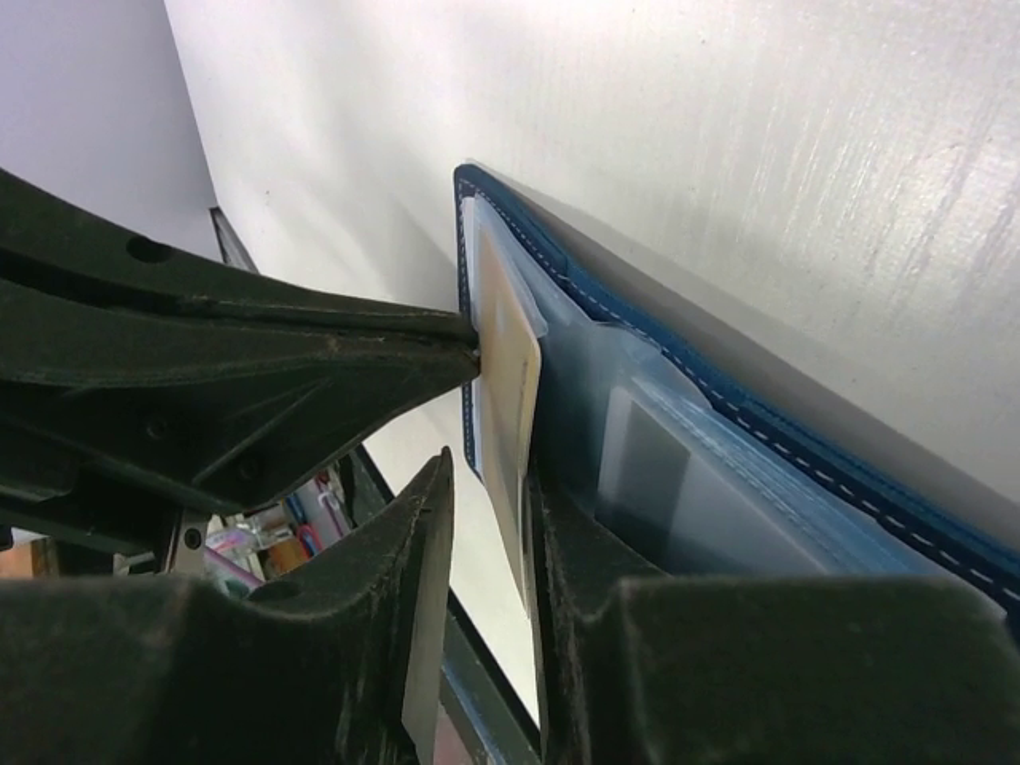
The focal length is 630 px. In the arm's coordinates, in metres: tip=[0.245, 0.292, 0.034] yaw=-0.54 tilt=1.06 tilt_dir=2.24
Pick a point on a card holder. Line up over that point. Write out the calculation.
Card holder: at (802, 493)
Going straight down, the gripper lands at: (504, 462)
Gap right in the picture ~ 0.069 m
Gap up in the picture ~ 0.039 m (measured in the arm's xy plane; from this camera angle, the point appears below the landing spot)
Picture right, in the arm's axes = (cos(yaw), sin(yaw)) = (cos(-0.54), sin(-0.54)) = (0.858, -0.514)
Picture up, in the arm's axes = (-sin(yaw), cos(yaw)) = (0.514, 0.858)
Move = gap right * picture right + gap up * picture up = 0.069 * (0.858, -0.514) + 0.039 * (0.514, 0.858) = (0.079, -0.002) m
Target = tip + move = (0.245, 0.292) + (0.079, -0.002) = (0.324, 0.290) m
Distance to move = sqrt(0.079**2 + (-0.002)**2) = 0.079 m
Lined up already (within 0.02 m)? 0.079 >= 0.02, so no
